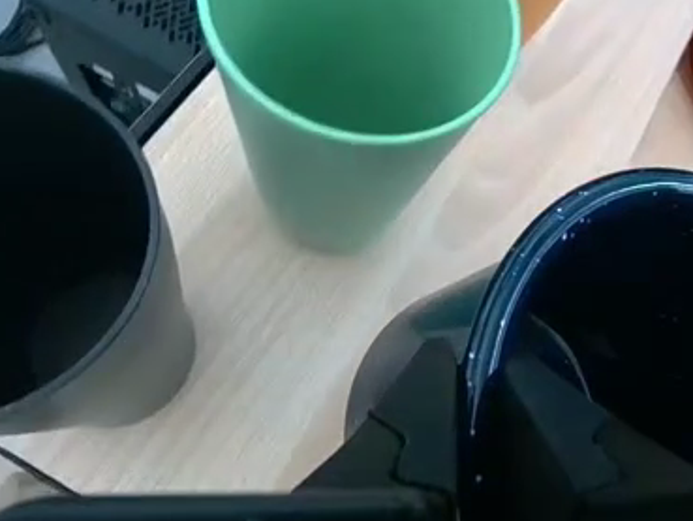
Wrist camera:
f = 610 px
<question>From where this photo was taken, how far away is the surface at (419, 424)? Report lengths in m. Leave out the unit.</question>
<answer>0.07</answer>
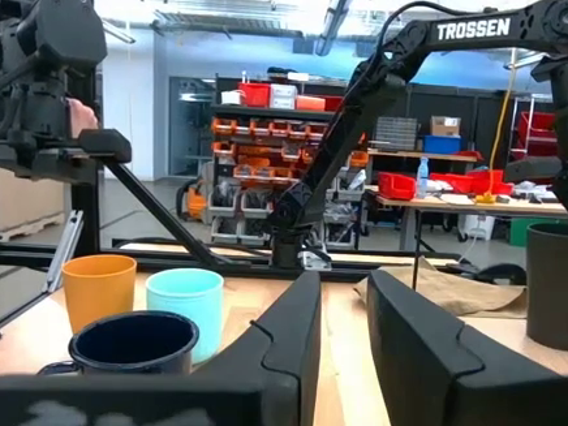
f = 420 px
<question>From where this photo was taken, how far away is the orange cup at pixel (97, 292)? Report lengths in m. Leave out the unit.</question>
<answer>0.45</answer>
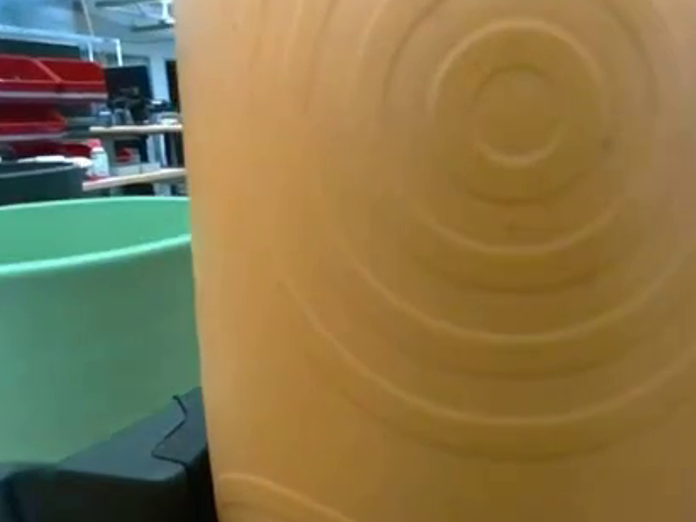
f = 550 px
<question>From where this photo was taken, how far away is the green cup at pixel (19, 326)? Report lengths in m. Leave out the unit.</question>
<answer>0.10</answer>
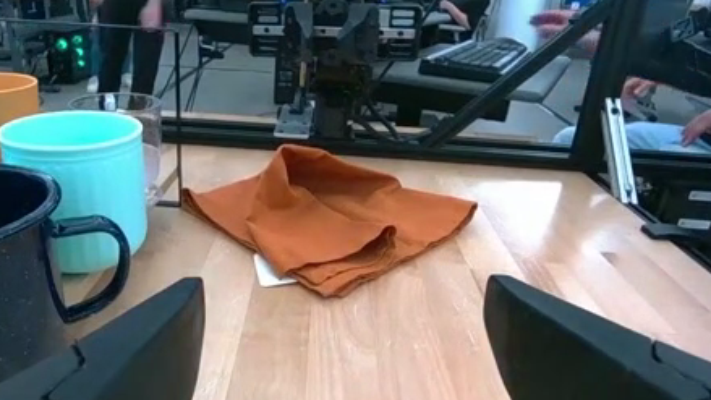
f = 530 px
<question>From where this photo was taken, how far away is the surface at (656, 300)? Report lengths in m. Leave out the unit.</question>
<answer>0.47</answer>
